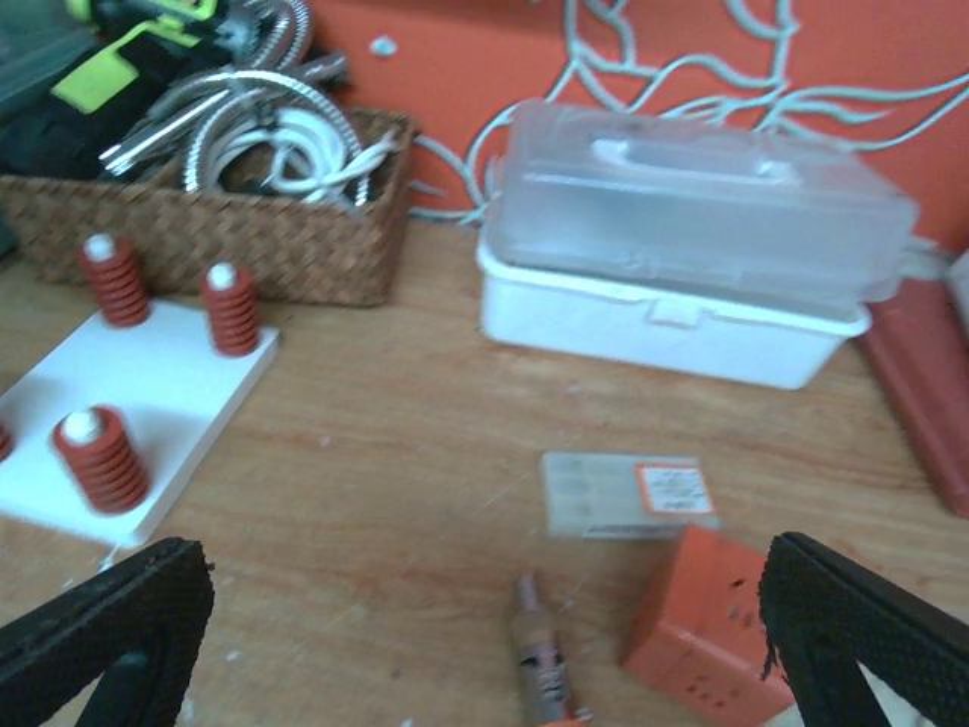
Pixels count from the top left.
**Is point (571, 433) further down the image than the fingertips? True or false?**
false

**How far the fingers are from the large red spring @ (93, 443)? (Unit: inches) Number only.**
9.5

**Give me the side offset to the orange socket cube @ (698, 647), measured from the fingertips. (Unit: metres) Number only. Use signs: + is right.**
0.087

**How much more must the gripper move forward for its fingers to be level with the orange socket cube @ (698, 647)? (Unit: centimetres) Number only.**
9.1

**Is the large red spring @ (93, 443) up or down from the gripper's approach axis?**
down

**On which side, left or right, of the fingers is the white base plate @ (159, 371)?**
left

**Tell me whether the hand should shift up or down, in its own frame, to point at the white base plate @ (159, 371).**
down

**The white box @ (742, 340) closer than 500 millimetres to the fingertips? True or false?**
true

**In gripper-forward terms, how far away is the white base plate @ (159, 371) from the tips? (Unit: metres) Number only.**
0.246

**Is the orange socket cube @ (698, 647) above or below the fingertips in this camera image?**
below

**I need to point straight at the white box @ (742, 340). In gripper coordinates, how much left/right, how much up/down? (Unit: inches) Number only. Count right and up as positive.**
[6.9, -3.8]

